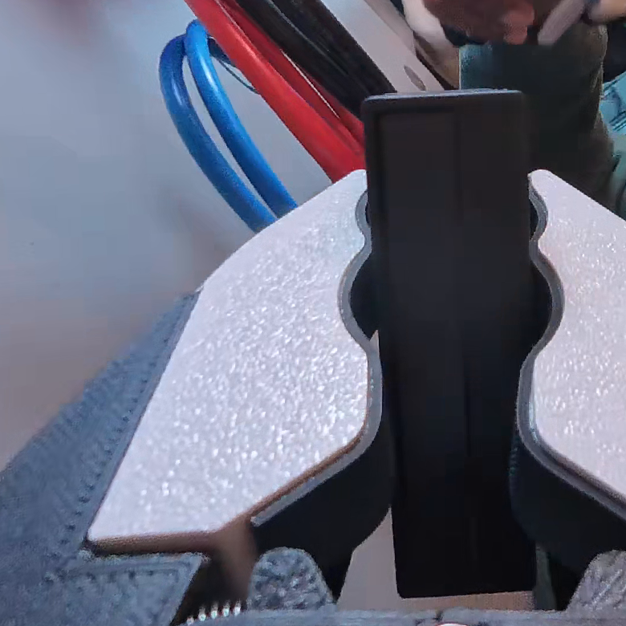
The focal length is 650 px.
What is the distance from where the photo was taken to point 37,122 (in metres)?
0.240

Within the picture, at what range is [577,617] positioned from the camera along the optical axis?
5.3 cm

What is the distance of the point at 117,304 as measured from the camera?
0.222 m

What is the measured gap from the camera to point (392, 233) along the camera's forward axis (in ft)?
0.312

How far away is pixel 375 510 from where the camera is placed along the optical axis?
0.266 feet
